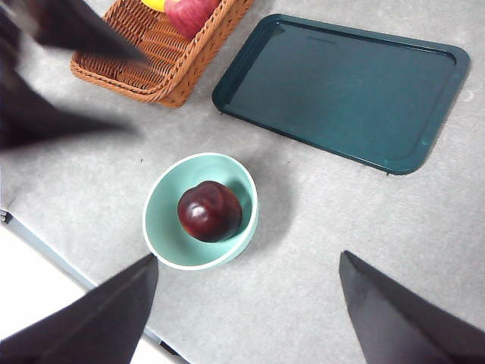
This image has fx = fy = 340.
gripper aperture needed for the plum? 6.0 centimeters.
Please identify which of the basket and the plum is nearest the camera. The plum.
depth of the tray 39.7 centimeters.
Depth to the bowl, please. 33.9 centimeters.
